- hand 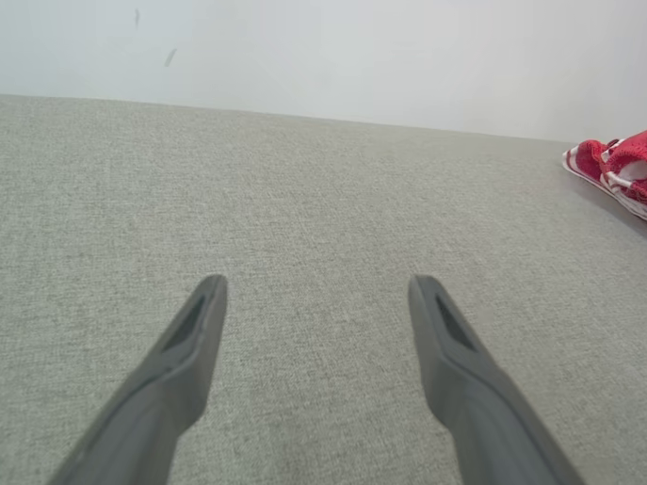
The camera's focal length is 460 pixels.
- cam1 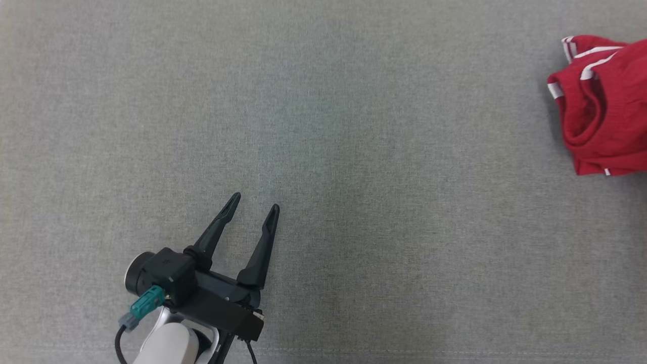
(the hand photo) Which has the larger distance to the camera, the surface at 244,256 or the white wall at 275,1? The white wall at 275,1.
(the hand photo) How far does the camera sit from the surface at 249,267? ~0.216 m.
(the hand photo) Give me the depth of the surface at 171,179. ~0.261 m.
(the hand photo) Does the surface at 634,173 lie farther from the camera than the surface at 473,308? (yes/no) Yes.
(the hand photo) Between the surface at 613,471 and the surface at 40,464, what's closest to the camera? The surface at 40,464.
